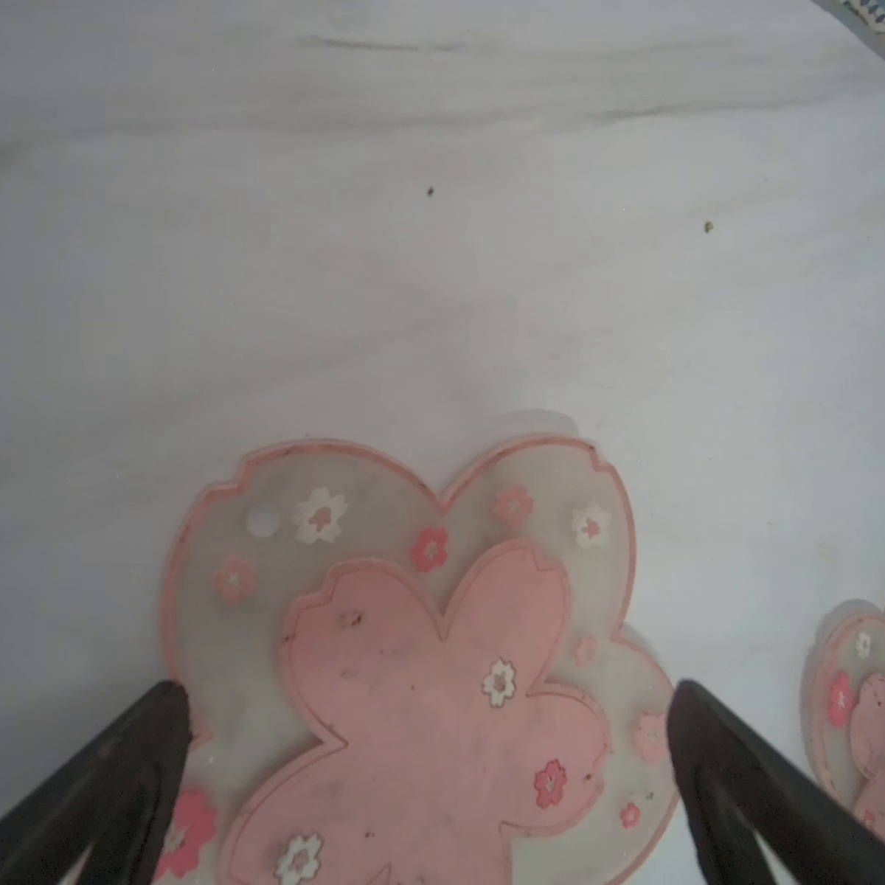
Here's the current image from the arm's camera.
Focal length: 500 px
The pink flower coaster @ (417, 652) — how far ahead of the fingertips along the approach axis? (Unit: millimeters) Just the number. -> 24
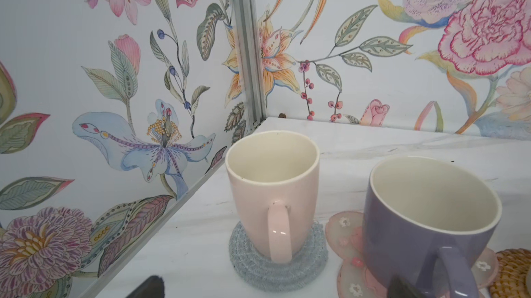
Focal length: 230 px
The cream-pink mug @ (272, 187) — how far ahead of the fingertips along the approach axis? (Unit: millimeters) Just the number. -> 78
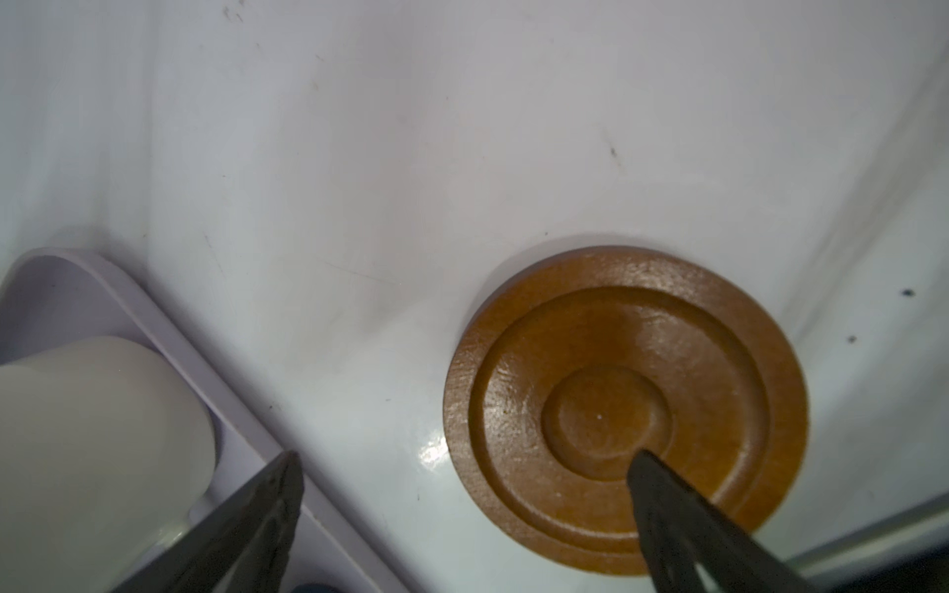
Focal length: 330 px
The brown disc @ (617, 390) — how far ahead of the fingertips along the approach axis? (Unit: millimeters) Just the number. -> 21
